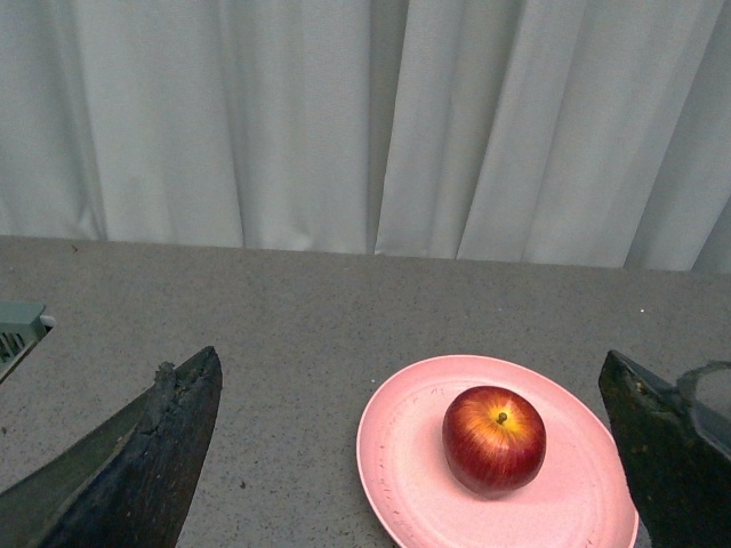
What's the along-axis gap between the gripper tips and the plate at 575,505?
15 centimeters
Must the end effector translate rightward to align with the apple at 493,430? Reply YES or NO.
YES
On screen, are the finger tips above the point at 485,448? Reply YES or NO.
YES
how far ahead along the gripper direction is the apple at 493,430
16 centimeters
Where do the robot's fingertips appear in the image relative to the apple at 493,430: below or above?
Above
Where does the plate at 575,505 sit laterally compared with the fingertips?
Right: 16 centimeters
